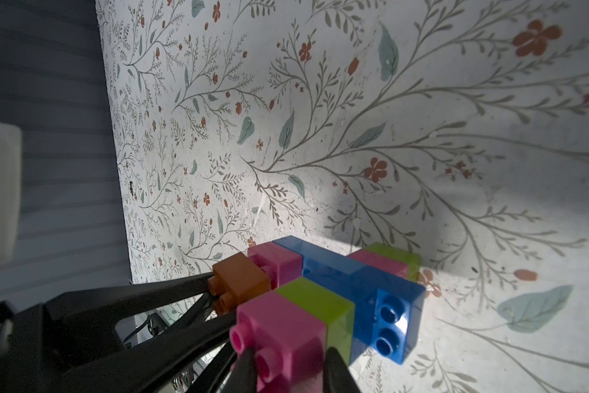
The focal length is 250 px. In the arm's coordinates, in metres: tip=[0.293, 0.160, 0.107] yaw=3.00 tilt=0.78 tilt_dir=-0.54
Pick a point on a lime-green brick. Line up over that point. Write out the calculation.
Lime-green brick: at (397, 254)
Spot straight below the gripper: (295, 360)
Gap right in the image ≈ 0.003 m
Gap up in the image ≈ 0.018 m
Image right, in the arm's axes = (cos(yaw), sin(yaw)) = (cos(3.00), sin(3.00)) = (-0.990, 0.141)
Image up, in the arm's axes = (-sin(yaw), cos(yaw)) = (-0.141, -0.990)
Move = gap right · image right + gap up · image up = 0.003 · (-0.990, 0.141) + 0.018 · (-0.141, -0.990) = (-0.006, -0.017) m
New position = tip + move = (0.293, 0.160) + (-0.006, -0.017) = (0.287, 0.143) m
Distance to move = √((-0.006)² + (-0.017)²) = 0.018 m
Lined up before the move (within 0.02 m)? 0.018 < 0.02, so yes
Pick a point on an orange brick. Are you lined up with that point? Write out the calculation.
Orange brick: at (238, 282)
Spot straight below the gripper: (295, 360)
Gap right in the image ≈ -0.047 m
Gap up in the image ≈ 0.012 m
Image right, in the arm's axes = (cos(yaw), sin(yaw)) = (cos(3.00), sin(3.00)) = (-0.990, 0.141)
Image up, in the arm's axes = (-sin(yaw), cos(yaw)) = (-0.141, -0.990)
Move = gap right · image right + gap up · image up = -0.047 · (-0.990, 0.141) + 0.012 · (-0.141, -0.990) = (0.045, -0.019) m
New position = tip + move = (0.293, 0.160) + (0.045, -0.019) = (0.338, 0.141) m
Distance to move = √(0.045² + (-0.019)²) = 0.049 m
Lined up (within 0.02 m)? 0.049 ≥ 0.02, so no
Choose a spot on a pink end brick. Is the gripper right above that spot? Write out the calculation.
Pink end brick: at (286, 335)
Spot straight below the gripper: (295, 360)
Gap right in the image ≈ 0.002 m
Gap up in the image ≈ 0.014 m
Image right, in the arm's axes = (cos(yaw), sin(yaw)) = (cos(3.00), sin(3.00)) = (-0.990, 0.141)
Image up, in the arm's axes = (-sin(yaw), cos(yaw)) = (-0.141, -0.990)
Move = gap right · image right + gap up · image up = 0.002 · (-0.990, 0.141) + 0.014 · (-0.141, -0.990) = (-0.004, -0.014) m
New position = tip + move = (0.293, 0.160) + (-0.004, -0.014) = (0.289, 0.146) m
Distance to move = √((-0.004)² + (-0.014)²) = 0.015 m
Lined up (within 0.02 m)? 0.015 < 0.02, so yes
